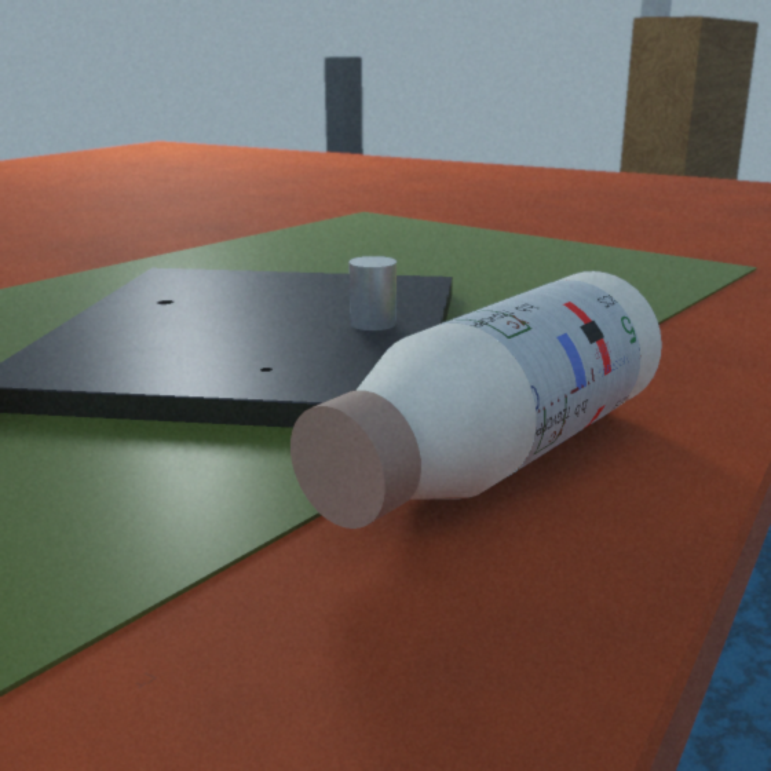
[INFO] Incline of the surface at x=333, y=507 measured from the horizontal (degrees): 90
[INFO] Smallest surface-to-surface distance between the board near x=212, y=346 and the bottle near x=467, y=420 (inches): 0.3
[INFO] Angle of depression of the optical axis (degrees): 21
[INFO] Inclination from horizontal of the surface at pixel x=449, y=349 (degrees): 25
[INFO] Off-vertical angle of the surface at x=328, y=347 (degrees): 90
